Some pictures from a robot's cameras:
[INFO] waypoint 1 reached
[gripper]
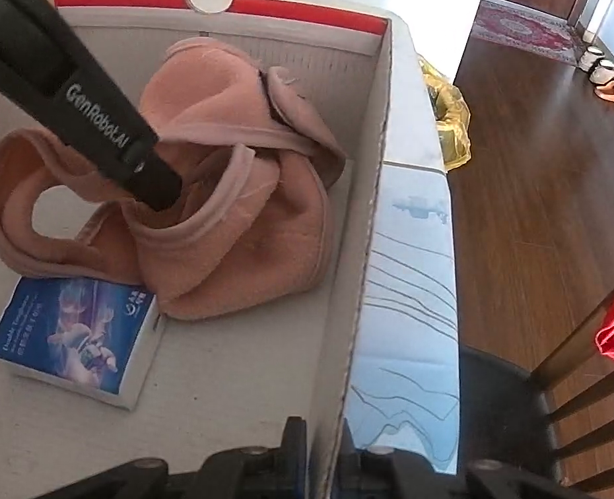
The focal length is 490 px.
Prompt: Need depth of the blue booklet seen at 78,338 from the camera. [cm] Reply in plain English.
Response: It's about 19.7 centimeters away.

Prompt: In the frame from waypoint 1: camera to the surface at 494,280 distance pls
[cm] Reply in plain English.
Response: Depth: 121.6 centimeters.

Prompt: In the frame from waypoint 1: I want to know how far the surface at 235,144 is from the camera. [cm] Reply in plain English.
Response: Roughly 20.5 centimeters.

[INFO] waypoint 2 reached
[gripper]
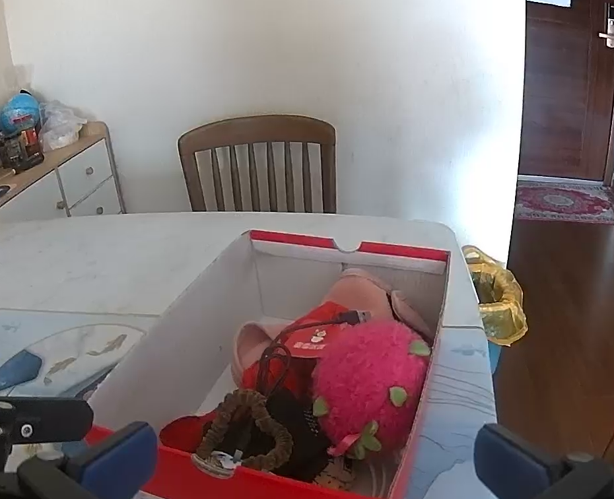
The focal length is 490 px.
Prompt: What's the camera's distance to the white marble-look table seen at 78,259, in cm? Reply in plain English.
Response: Around 73.9 centimeters.

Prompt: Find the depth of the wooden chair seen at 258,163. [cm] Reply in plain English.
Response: The wooden chair seen at 258,163 sits about 140.6 centimeters away.

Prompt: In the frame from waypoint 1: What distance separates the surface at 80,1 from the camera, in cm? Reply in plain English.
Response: It's 24.1 centimeters away.

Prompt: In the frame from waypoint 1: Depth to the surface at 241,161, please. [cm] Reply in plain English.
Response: The camera is 20.3 centimeters from the surface at 241,161.

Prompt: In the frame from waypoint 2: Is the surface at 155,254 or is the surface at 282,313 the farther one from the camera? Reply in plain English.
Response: The farther one is the surface at 155,254.

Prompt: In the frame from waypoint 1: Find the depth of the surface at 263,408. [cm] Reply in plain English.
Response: Close to 21.2 centimeters.

